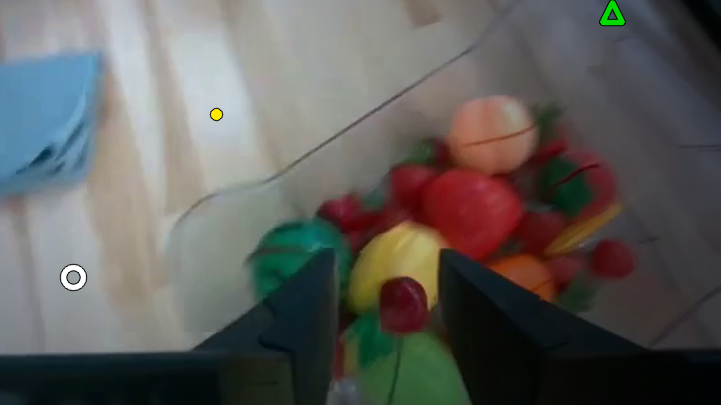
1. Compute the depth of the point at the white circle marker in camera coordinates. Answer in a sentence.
Measured from the camera, the point at the white circle marker is 282mm away.
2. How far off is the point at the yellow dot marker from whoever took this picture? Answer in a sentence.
Along the camera's viewing axis, the point at the yellow dot marker is 315mm out.
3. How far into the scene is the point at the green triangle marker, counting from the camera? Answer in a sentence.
The camera is separated from the point at the green triangle marker by 326mm.
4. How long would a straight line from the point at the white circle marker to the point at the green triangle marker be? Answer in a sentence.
A string stretched from the point at the white circle marker to the point at the green triangle marker would measure 463mm.
